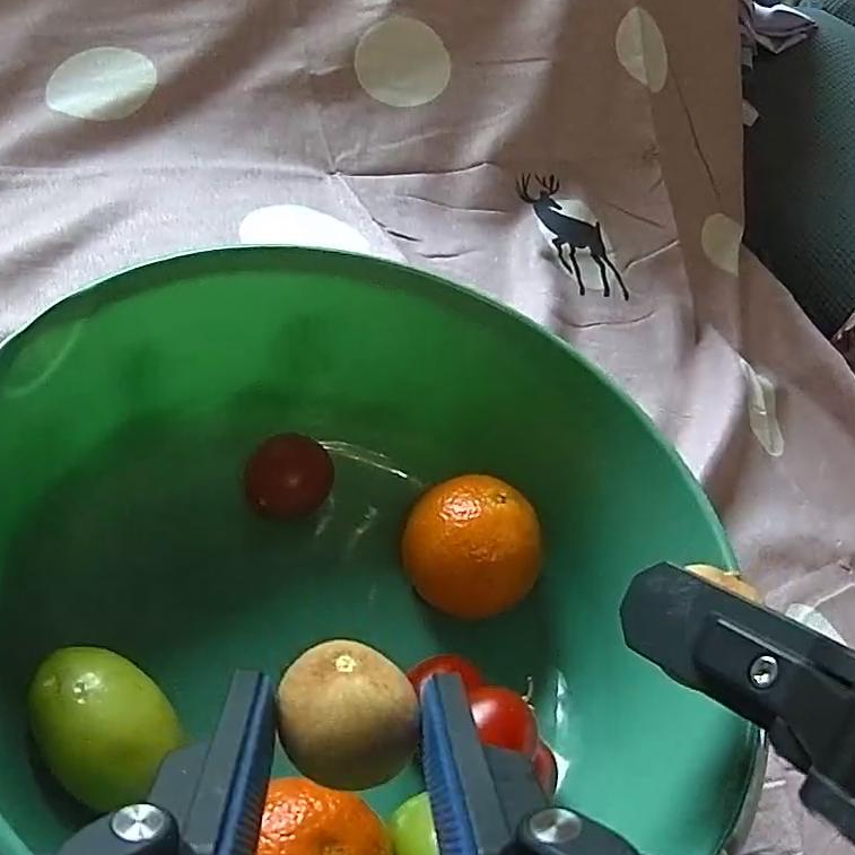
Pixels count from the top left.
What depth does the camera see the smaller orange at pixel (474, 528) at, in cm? Around 20.6 cm.
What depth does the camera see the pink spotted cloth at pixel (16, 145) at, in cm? Around 30.8 cm.
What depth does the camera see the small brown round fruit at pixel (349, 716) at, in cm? Around 11.0 cm.
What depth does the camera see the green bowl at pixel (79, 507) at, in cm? Around 19.4 cm.
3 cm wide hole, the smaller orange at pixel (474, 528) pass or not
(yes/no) no
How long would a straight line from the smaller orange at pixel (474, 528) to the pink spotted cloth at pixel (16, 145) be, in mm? Looks like 321 mm.
